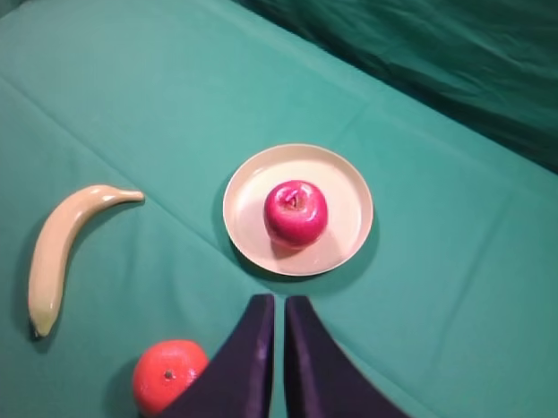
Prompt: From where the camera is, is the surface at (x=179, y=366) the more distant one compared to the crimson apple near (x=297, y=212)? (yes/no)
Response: no

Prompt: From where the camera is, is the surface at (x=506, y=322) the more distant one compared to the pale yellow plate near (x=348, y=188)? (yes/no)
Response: no

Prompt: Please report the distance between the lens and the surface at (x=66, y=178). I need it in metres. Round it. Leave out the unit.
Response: 0.59

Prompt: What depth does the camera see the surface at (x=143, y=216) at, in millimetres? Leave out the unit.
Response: 561

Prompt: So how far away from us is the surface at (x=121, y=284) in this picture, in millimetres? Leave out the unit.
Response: 516

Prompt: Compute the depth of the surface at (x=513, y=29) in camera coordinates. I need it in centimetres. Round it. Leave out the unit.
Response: 53

